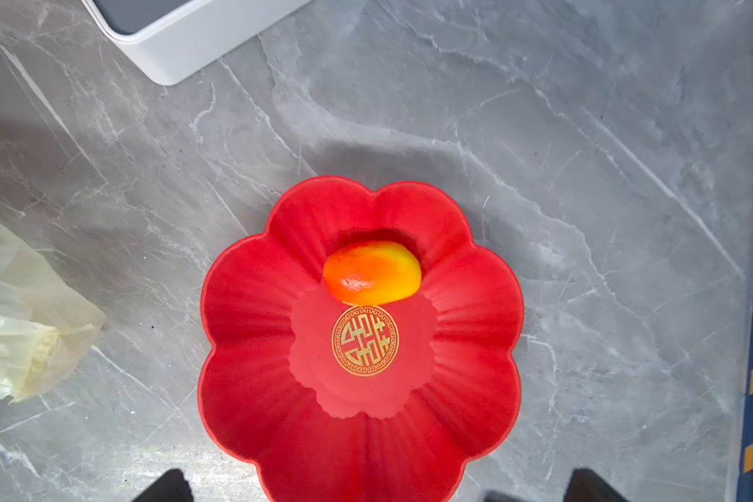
In the image, to move the red flower dish located at 268,414 to the red-yellow mango, is the direction down or up?

Up

Direction check: does moving the red-yellow mango to the white-and-grey box located at 210,30 mean going left or right in the image?

Left

Hey, if I want the gripper to keep clear of the white-and-grey box located at 210,30, should it head down or up in the picture?

Down

